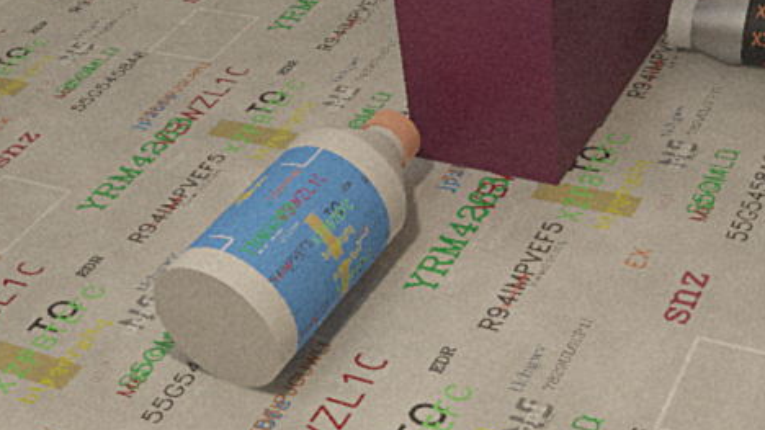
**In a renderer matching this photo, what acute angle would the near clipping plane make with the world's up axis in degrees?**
36

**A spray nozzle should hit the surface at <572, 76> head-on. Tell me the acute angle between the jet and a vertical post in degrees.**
90

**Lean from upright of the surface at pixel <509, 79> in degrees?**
0

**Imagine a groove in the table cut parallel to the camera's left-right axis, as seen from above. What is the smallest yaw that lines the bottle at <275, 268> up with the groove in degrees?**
60

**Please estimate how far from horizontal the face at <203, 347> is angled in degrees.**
90

